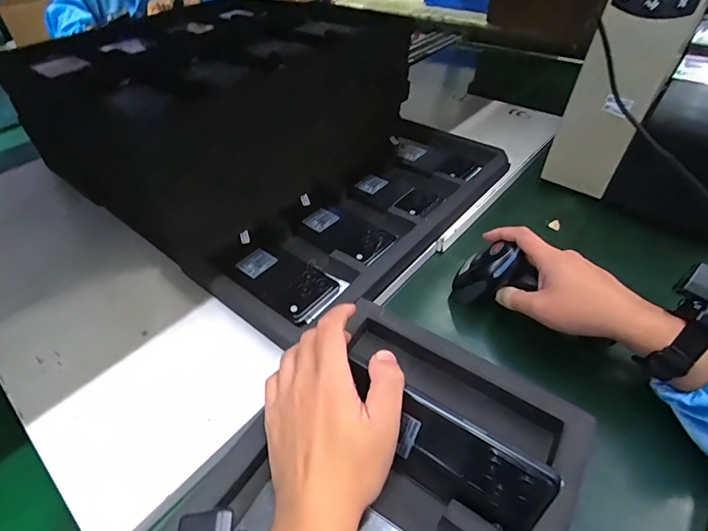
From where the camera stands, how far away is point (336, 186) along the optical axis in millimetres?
596

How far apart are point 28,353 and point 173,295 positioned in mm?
156

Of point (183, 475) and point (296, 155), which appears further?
point (296, 155)

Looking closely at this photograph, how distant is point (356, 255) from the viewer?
1.641 ft

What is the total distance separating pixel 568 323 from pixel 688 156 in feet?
0.965

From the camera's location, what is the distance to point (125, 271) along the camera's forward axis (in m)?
0.501

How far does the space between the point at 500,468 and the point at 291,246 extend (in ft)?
1.127

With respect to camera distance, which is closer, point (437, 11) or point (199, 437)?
point (199, 437)

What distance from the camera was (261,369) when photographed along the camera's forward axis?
386 mm

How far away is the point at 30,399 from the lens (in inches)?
14.62

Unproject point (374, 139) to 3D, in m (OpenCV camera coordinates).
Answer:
(0.029, -0.199, 0.641)

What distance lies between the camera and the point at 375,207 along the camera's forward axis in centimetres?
58.6

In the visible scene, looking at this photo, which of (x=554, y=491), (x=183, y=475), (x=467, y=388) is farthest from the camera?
(x=467, y=388)

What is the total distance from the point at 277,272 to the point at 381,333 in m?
0.152

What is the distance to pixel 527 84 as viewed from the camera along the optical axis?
0.949m

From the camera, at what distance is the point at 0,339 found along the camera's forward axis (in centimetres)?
42.2

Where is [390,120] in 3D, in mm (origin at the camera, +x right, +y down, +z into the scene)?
(59, -246, 693)

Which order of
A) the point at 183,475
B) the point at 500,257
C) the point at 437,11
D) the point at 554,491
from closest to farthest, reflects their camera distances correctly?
the point at 554,491 < the point at 183,475 < the point at 500,257 < the point at 437,11

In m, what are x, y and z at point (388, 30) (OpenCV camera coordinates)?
(0.050, -0.357, 0.621)

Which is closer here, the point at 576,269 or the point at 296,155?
the point at 576,269

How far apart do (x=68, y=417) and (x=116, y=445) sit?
0.061 m

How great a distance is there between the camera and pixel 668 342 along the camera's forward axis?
36.9 cm

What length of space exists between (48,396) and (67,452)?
7.5 centimetres
